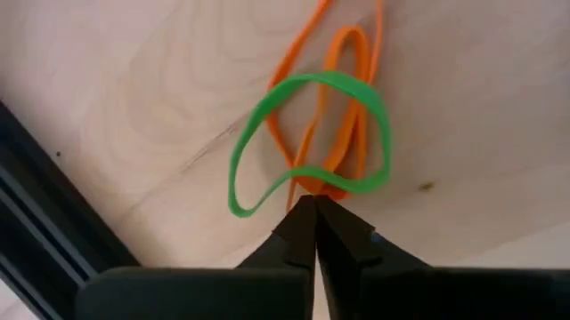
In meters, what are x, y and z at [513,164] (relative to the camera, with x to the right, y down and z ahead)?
(0.073, 0.001, 0.092)

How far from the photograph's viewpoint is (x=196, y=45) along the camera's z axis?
109 millimetres

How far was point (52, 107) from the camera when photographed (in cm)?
14.0

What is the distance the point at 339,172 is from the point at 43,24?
0.142 meters

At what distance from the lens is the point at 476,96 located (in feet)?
0.291

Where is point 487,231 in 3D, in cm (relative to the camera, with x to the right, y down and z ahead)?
(7.1, 2.5, 10.1)

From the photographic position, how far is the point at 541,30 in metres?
0.079

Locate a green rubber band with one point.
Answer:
(306, 141)

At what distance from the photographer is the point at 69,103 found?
136 mm

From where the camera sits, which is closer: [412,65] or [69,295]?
[412,65]

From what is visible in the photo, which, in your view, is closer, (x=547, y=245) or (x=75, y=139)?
(x=547, y=245)

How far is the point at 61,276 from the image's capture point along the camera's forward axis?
160mm

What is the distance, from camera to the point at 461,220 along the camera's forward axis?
0.103 meters

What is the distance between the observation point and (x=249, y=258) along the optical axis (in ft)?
0.205

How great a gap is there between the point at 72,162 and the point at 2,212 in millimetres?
50

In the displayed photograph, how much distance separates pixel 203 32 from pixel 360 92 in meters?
0.061

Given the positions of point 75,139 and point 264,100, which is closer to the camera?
point 264,100
